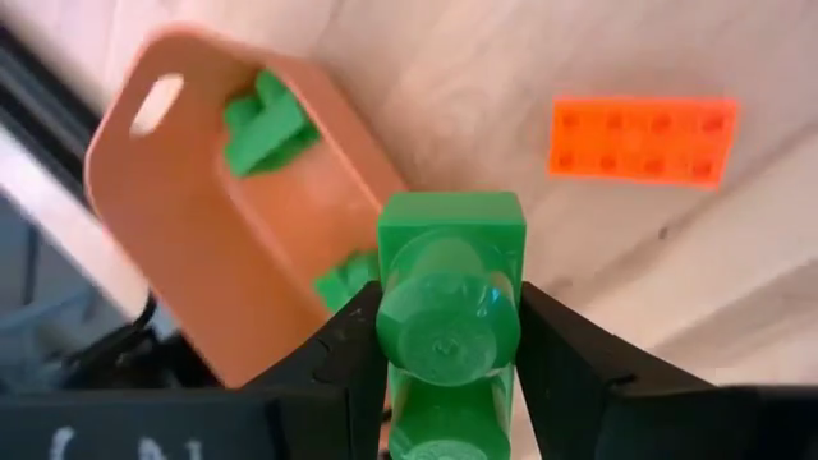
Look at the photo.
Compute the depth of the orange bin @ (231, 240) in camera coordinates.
I'd say 0.281 m.
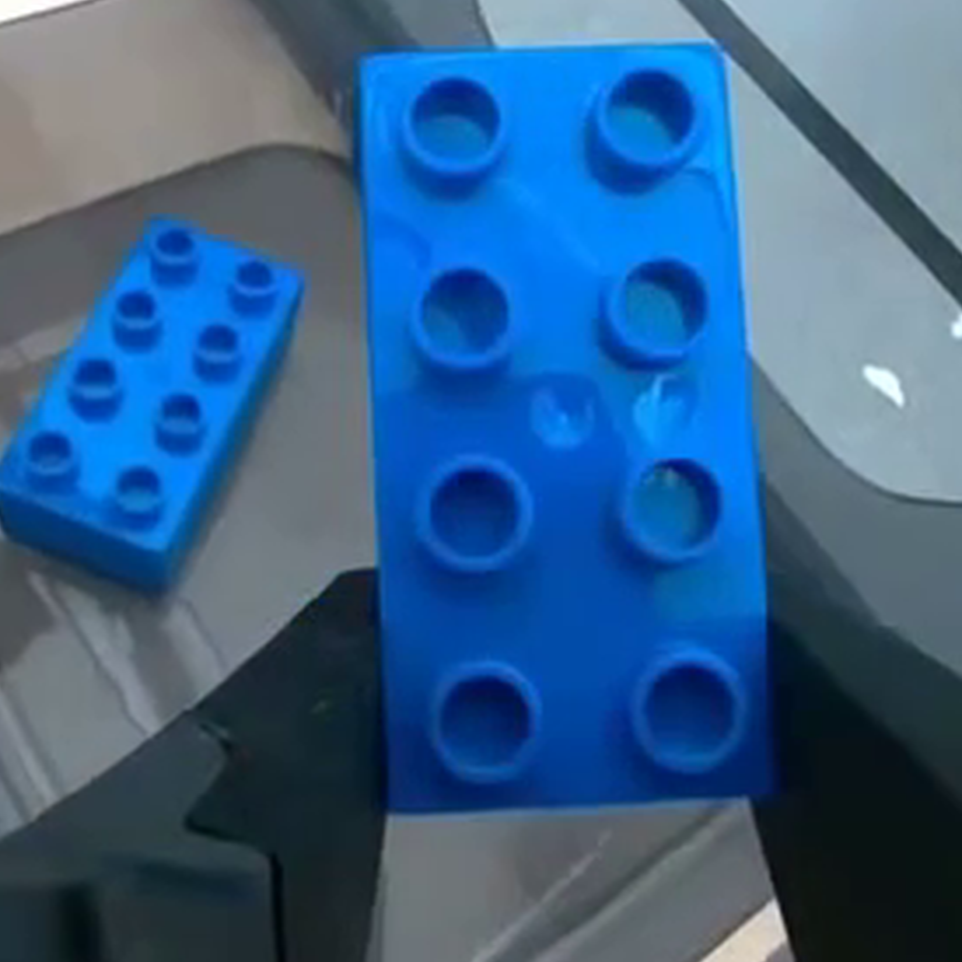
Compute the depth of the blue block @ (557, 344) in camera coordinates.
I'd say 0.095 m.
